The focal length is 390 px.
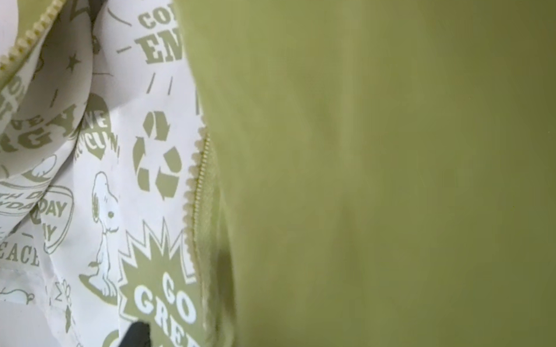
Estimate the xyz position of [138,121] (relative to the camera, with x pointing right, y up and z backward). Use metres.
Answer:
(-0.053, 0.019, -0.142)

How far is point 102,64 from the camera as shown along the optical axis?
0.495ft

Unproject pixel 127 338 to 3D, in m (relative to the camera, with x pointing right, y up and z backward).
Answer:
(-0.033, -0.033, -0.085)

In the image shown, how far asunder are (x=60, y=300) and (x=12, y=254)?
0.05 metres

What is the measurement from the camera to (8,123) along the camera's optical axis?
0.12 meters

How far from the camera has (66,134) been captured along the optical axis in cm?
14.6

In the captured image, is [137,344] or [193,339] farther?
[193,339]

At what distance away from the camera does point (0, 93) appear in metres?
0.10

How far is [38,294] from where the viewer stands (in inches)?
9.90

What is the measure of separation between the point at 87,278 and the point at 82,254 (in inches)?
0.53

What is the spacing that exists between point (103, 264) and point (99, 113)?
2.58 inches

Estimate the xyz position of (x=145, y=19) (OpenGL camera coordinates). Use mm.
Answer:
(-43, 48, -119)

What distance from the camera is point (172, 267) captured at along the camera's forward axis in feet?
0.43

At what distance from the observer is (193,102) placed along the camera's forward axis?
0.12 meters

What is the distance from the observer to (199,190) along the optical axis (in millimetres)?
118

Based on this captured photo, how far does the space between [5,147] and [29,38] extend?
3.8cm

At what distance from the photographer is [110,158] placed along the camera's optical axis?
0.17 m

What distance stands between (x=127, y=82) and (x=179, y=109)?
0.04 meters

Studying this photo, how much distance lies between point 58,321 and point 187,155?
7.09 inches
